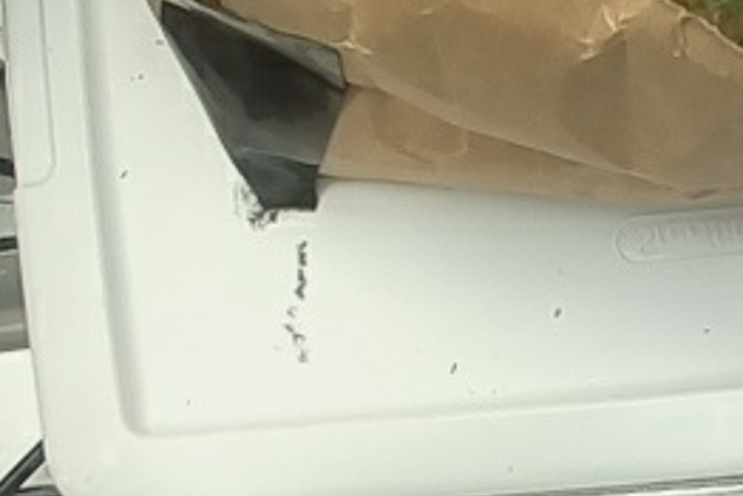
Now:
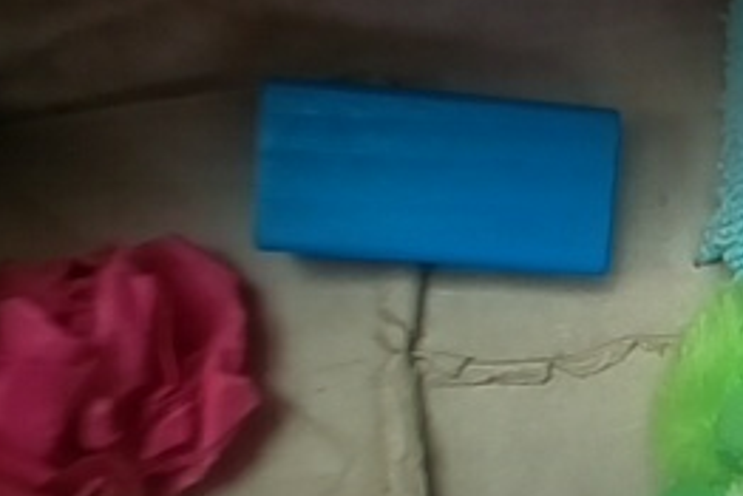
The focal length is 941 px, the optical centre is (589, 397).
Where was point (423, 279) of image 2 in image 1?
out of view
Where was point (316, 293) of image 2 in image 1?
out of view
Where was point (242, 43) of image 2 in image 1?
out of view
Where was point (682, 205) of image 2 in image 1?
out of view
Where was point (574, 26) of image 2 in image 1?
out of view
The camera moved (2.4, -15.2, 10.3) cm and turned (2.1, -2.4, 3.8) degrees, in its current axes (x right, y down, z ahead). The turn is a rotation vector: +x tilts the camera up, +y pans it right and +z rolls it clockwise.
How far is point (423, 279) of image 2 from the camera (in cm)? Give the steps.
Same point in image 1: out of view, so can't triangulate
Depth by eye ≈ 18.5 cm
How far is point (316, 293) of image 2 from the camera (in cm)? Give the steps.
Same point in image 1: out of view, so can't triangulate
Depth by eye ≈ 18.6 cm
